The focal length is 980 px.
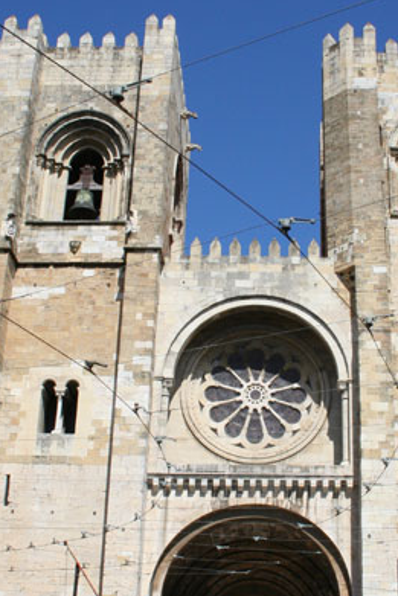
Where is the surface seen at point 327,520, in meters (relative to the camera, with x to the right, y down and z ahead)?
(2.72, 4.72, 20.65)

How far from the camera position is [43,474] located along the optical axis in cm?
2113

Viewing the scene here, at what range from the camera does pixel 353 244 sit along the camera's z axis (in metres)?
22.7

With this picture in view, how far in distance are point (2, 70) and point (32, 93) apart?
119cm

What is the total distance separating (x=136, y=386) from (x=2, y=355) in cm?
327

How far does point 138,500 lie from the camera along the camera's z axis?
2043cm

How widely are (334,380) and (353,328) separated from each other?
4.46 ft

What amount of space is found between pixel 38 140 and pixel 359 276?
29.3 feet

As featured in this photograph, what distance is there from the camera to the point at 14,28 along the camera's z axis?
2696cm

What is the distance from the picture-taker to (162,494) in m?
21.0

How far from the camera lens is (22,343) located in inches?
889

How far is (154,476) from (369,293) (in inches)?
248

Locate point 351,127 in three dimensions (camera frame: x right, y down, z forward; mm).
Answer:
(3762, -4213, 23995)

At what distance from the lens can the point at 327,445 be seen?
73.1ft

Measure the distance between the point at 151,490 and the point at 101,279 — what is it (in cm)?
521

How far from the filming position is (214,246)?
77.8 ft

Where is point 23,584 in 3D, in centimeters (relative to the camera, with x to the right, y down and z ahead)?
(-359, 587, 2011)

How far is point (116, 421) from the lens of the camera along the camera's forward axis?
69.6 ft
